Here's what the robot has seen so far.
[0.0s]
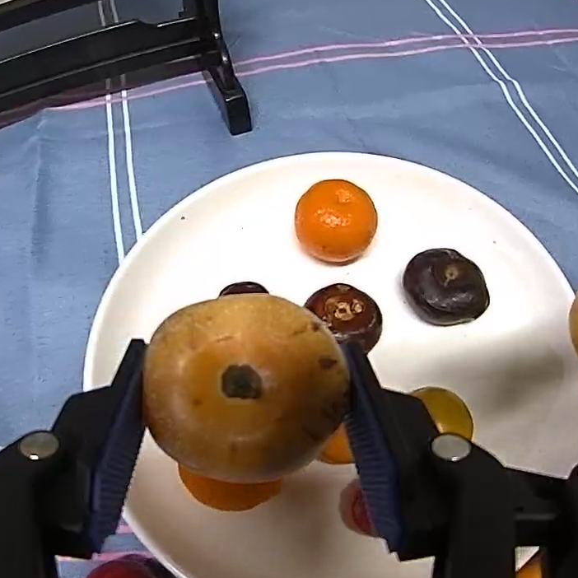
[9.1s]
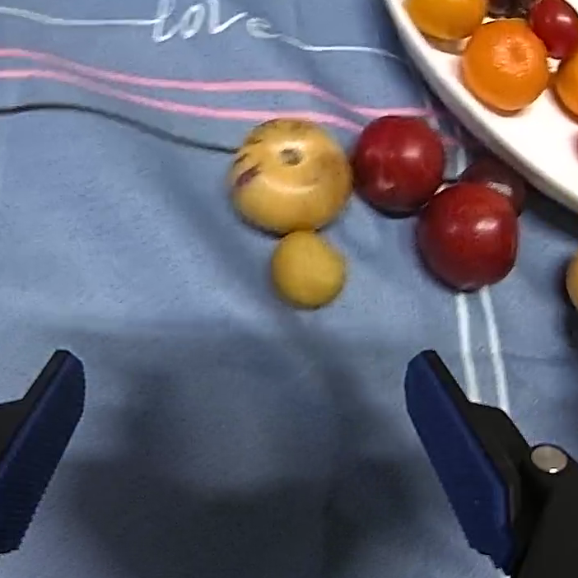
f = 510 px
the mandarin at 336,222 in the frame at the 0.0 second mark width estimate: 1.8 inches.
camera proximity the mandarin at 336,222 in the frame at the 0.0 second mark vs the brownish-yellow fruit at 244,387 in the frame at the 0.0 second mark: The brownish-yellow fruit.
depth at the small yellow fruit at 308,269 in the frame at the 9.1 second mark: 6.8 inches.
